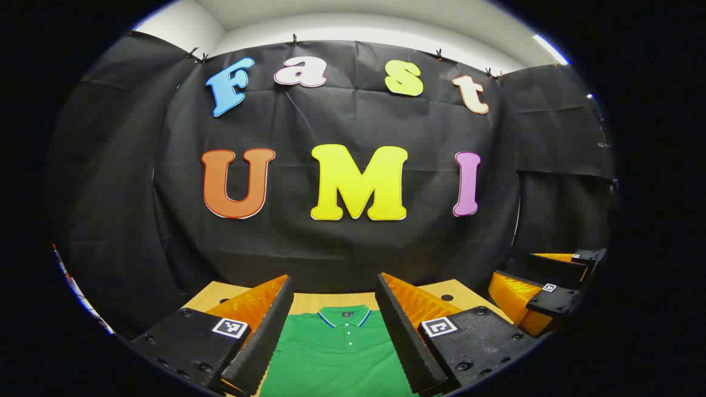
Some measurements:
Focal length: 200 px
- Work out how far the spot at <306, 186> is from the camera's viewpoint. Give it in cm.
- 65.6 cm
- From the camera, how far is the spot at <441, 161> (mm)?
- 713 mm
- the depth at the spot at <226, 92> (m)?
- 0.611 m
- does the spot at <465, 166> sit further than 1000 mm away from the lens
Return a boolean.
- False
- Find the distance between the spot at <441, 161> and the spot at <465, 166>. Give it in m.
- 0.125 m
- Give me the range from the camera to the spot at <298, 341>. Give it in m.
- 0.376 m
